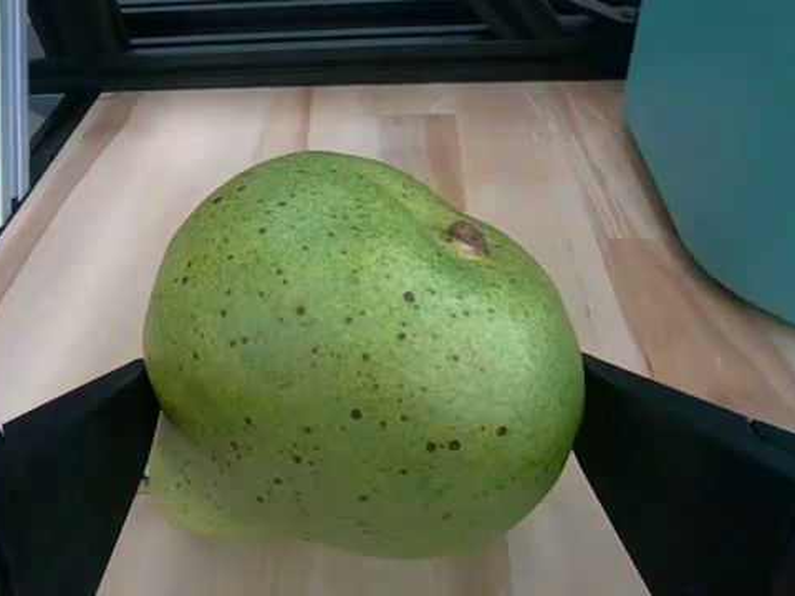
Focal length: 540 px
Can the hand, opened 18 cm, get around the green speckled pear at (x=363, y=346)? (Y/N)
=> Y.
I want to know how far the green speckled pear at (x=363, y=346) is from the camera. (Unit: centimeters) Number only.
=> 7.9
